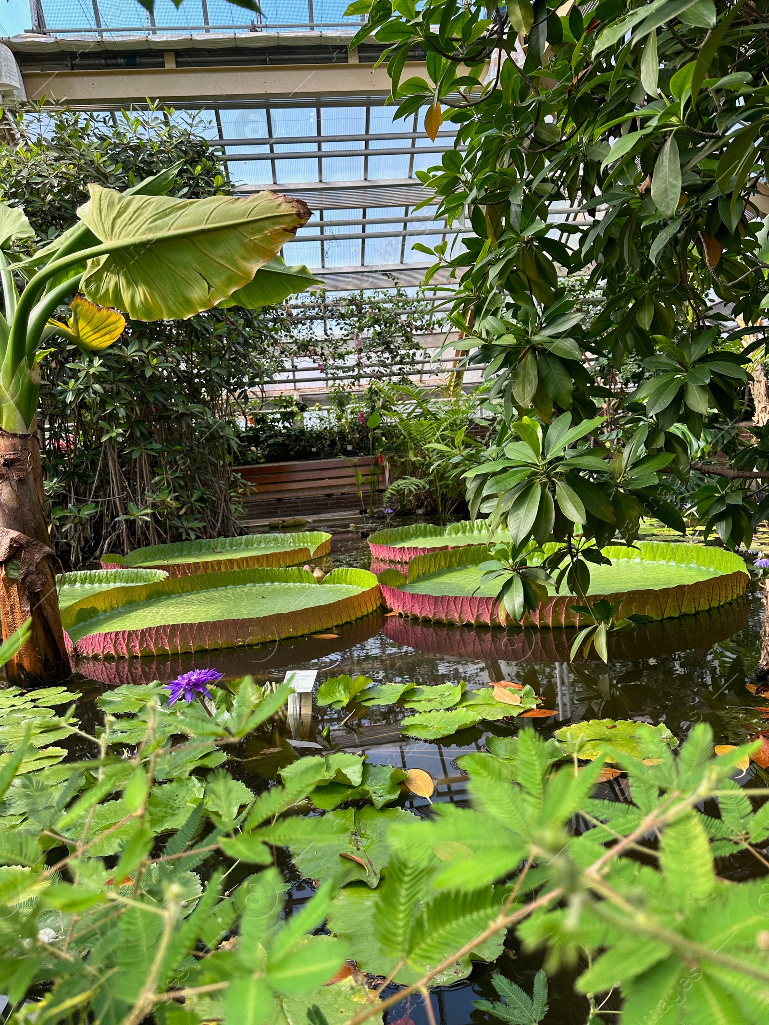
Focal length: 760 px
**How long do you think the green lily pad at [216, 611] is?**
1.38 metres

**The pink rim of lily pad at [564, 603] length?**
1.45 metres

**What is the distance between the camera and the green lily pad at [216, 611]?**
3.35 metres

